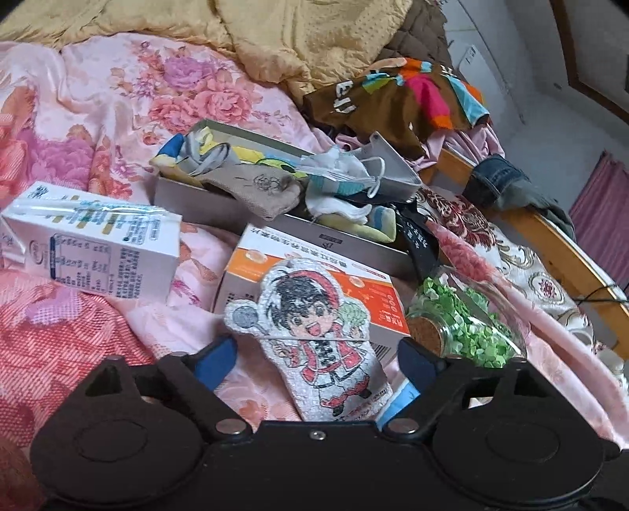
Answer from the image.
- the point at (163, 239) camera distance: 5.6 inches
- viewer distance to the point at (360, 383): 5.8 inches
- camera depth of the point at (448, 204): 19.8 inches
- nearer item, the point at (281, 208) vs the point at (455, 160): The point at (281, 208)
- the point at (468, 206) range from camera: 20.1 inches
- depth reading for the point at (88, 227): 4.6 inches
- range the point at (281, 208) to the point at (468, 206): 17.1 inches
